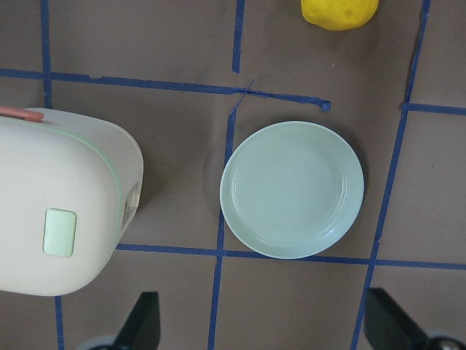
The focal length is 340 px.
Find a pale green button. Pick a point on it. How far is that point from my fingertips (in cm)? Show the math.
Where the fingertips would meet: pixel (260, 299), depth: about 16.0 cm
Pale green button: pixel (60, 222), depth: about 29.7 cm
Forward = object depth - fingertip depth = 29.7 - 16.0 = 13.7 cm
Right of the fingertips: about -16.7 cm
Down from the fingertips: about -1.7 cm
Total distance = sqrt(forward^2 + right^2 + down^2) = sqrt(13.7^2 + (-16.7)^2 + (-1.7)^2) = 21.7 cm
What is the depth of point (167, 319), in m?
0.541
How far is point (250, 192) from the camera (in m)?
0.480
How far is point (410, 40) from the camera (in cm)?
44.3
